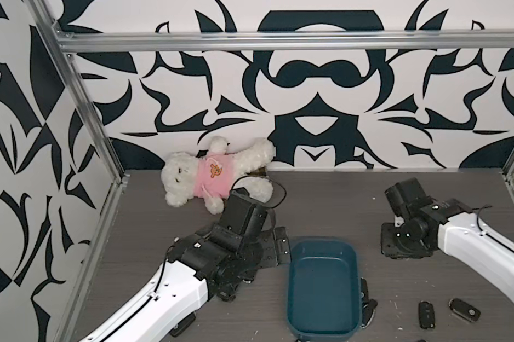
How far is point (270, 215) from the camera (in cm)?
63.8
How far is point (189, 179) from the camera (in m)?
1.09
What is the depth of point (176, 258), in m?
0.54
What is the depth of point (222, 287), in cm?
56.0
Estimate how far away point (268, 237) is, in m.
0.72
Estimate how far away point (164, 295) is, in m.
0.50
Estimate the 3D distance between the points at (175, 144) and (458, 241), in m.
0.86
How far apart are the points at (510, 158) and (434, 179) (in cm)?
23.1
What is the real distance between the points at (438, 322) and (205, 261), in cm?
61.0
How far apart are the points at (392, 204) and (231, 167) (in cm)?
51.3
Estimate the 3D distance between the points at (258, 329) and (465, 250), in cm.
49.8
